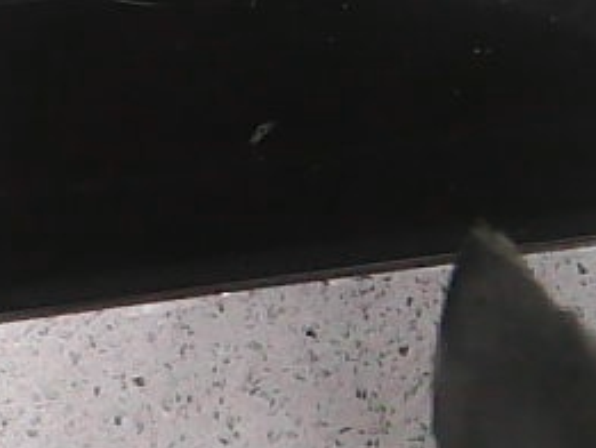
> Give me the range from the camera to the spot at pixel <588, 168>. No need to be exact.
34 centimeters.
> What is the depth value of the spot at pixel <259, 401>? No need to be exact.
29 centimeters.
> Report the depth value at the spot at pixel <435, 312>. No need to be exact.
31 centimeters.
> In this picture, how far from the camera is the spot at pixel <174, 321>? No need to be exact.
30 centimeters.
